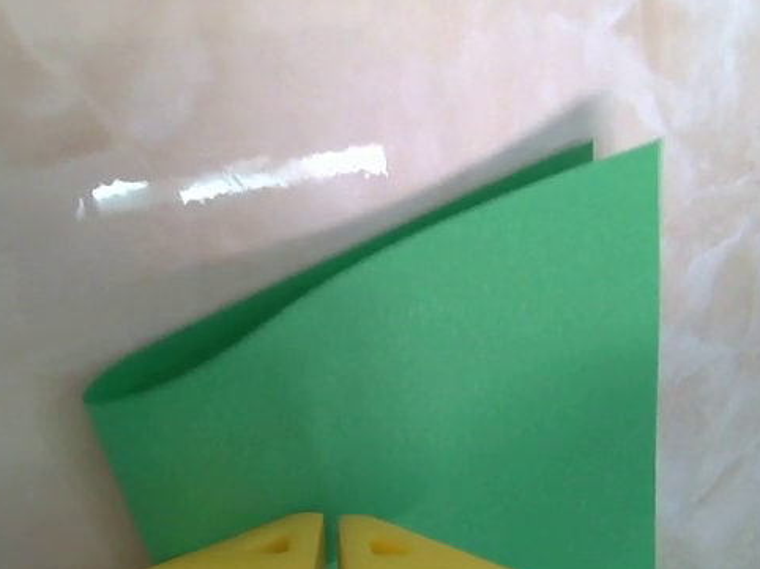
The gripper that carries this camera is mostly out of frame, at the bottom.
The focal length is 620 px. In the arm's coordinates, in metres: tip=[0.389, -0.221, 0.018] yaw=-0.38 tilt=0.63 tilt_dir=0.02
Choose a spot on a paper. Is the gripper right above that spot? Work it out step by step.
Paper: pixel (462, 375)
Spot straight below the gripper: (321, 535)
Error right in the picture ≈ 0.025 m
Error up in the picture ≈ 0.023 m
Picture right, in the arm's axes = (cos(yaw), sin(yaw)) = (cos(-0.38), sin(-0.38)) = (0.929, -0.371)
Picture up, in the arm's axes = (-sin(yaw), cos(yaw)) = (0.371, 0.929)
Move = error right * picture right + error up * picture up = 0.025 * (0.929, -0.371) + 0.023 * (0.371, 0.929) = (0.032, 0.012) m
New position = tip + move = (0.389, -0.221) + (0.032, 0.012) = (0.421, -0.209) m
Distance to move = sqrt(0.032^2 + 0.012^2) = 0.034 m
Lined up (within 0.02 m)? 0.034 >= 0.02, so no
